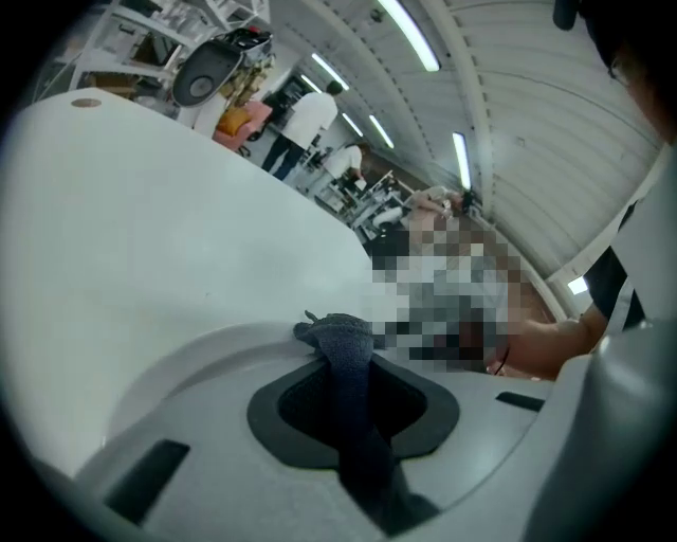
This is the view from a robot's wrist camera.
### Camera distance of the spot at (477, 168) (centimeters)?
234.6 centimeters

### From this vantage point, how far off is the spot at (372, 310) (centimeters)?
31.1 centimeters

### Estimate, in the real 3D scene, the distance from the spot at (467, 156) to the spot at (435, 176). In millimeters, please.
2177 millimeters

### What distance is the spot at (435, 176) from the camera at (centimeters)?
392.9 centimeters

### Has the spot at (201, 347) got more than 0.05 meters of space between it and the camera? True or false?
True

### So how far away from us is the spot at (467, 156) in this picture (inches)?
78.3 inches

